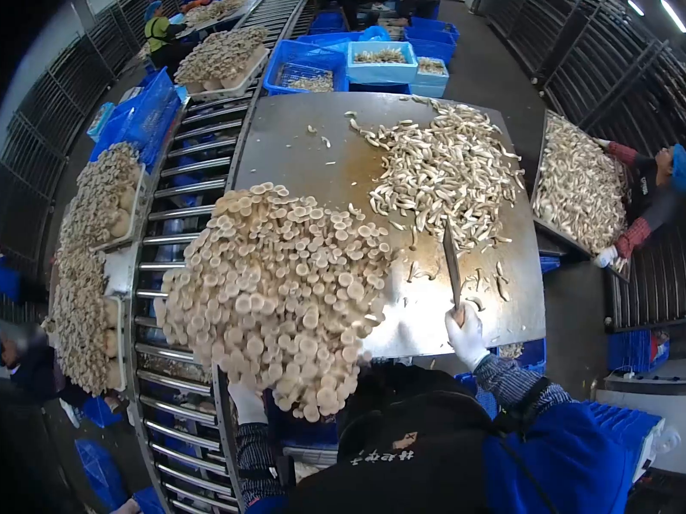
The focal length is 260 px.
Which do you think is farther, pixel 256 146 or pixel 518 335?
pixel 256 146

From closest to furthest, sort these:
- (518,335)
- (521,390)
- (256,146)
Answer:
(521,390)
(518,335)
(256,146)

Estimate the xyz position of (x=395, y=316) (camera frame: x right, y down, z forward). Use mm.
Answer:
(176, 203, 866)

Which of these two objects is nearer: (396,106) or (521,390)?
(521,390)

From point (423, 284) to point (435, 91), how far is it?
2005 mm

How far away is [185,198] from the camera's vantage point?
1.440 meters

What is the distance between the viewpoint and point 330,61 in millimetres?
1463

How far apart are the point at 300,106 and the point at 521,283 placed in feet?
4.067

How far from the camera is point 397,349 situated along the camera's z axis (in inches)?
32.92

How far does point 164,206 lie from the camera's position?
124.6cm

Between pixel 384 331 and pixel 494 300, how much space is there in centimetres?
42.5

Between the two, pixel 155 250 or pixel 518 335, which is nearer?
pixel 518 335

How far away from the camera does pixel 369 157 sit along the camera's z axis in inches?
39.40

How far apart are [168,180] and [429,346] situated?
1.476 meters

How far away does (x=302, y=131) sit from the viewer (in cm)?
104.4

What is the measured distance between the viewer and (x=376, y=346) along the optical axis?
2.775 feet

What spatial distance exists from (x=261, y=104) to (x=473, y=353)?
134.2 centimetres

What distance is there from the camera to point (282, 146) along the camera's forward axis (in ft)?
3.382

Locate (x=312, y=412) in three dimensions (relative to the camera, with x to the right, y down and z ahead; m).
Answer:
(-0.061, 0.278, 0.411)

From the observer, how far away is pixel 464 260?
2.906 feet

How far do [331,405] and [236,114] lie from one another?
1431 mm

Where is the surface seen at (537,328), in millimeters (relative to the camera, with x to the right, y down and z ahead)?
(764, 289, 806)

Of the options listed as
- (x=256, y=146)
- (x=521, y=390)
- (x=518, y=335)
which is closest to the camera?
(x=521, y=390)
